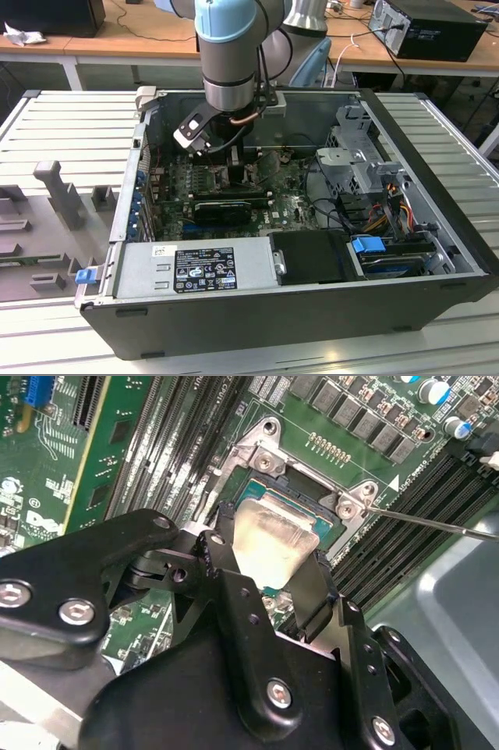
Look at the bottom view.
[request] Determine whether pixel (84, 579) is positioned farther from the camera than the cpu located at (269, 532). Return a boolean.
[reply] False
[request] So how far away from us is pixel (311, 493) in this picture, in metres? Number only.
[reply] 0.148
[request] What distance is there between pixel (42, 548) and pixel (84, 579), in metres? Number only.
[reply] 0.013
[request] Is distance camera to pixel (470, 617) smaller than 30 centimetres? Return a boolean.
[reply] True
